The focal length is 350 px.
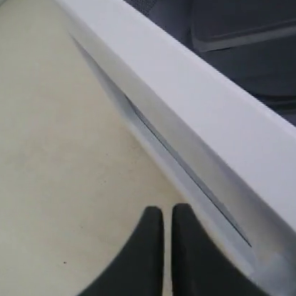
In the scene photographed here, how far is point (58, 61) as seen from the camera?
2.285 feet

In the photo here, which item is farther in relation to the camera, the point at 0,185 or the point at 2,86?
the point at 2,86

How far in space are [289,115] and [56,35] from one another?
21.89 inches

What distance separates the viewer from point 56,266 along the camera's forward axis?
43.2cm

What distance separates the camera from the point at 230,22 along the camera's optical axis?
15.56 inches

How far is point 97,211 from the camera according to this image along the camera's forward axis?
45.7cm

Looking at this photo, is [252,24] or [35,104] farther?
[35,104]

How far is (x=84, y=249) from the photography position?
1.419 ft

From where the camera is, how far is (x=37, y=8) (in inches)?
34.38

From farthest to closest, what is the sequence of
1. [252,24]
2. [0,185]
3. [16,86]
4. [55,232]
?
1. [16,86]
2. [0,185]
3. [55,232]
4. [252,24]

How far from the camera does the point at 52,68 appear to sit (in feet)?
2.265

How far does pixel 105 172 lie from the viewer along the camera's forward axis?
0.490 metres

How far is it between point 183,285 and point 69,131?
50.8 centimetres

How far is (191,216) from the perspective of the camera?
4.25 inches

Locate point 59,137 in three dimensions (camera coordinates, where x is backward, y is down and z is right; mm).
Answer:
(-565, -17, -139)

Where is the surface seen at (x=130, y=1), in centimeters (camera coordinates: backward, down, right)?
(-41.9, -17.6, -2.1)

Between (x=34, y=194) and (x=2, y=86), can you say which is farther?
(x=2, y=86)

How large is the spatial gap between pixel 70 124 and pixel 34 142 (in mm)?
64

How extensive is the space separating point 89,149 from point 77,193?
0.241 feet

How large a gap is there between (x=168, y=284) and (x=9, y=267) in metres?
0.402

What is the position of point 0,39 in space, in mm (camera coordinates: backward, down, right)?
(-842, -254, -345)

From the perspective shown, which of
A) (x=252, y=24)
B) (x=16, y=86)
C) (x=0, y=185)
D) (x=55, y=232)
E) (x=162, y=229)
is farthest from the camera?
(x=16, y=86)

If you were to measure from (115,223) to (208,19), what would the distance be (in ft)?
0.891
